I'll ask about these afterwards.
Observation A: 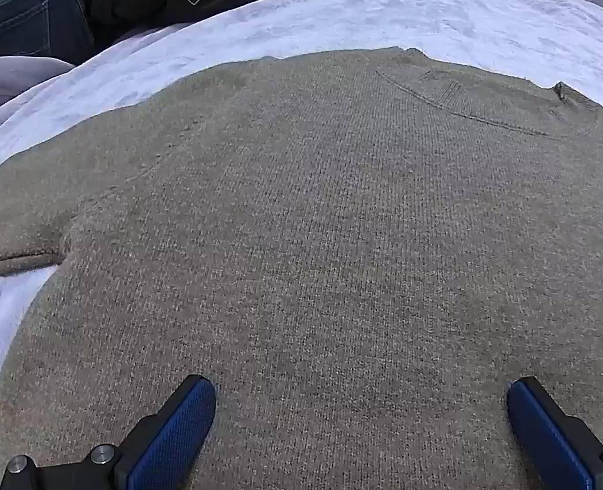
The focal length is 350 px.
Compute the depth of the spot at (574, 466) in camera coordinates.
4.8 centimeters
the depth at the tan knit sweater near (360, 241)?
12.9 centimeters
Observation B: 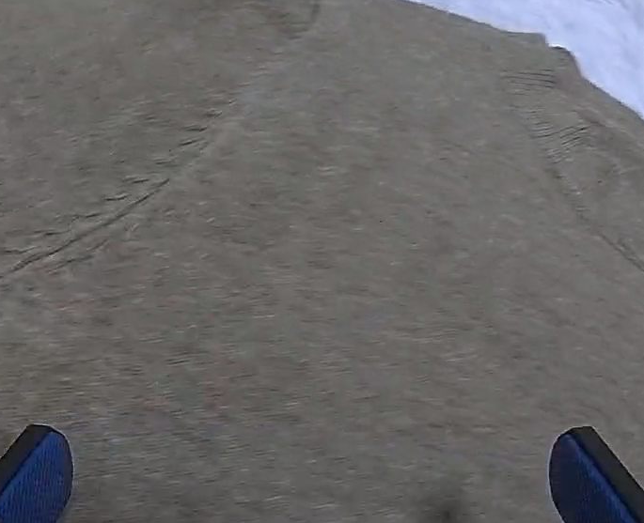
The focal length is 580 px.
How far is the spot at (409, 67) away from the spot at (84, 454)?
16.6 centimeters
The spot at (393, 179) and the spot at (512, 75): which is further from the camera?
the spot at (512, 75)
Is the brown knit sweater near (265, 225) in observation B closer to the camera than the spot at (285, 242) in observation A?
no
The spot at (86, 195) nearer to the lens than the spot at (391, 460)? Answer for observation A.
no
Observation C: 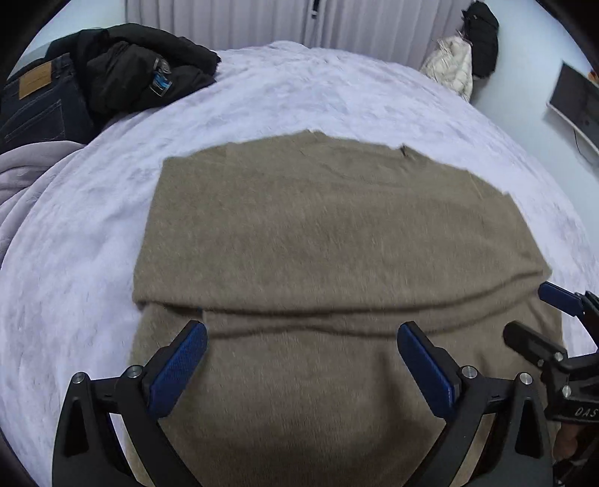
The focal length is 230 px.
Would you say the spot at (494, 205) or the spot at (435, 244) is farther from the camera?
the spot at (494, 205)
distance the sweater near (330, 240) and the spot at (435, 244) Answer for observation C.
8.8 centimeters
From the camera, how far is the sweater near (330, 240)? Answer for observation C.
16.1 centimeters
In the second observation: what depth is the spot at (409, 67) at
20.3 centimeters
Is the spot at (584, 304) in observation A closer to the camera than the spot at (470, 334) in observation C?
yes
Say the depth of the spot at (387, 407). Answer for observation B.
15.2 centimeters
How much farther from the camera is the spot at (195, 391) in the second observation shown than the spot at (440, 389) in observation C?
7.8 centimeters
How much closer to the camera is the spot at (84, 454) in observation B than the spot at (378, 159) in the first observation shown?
3.5 centimeters
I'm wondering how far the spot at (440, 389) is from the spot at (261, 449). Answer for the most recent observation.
9.3 centimeters
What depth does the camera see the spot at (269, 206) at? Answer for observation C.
18.4 centimeters
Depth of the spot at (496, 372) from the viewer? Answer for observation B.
16.5 centimeters
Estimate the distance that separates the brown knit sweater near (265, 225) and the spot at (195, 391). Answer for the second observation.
5.3 centimeters
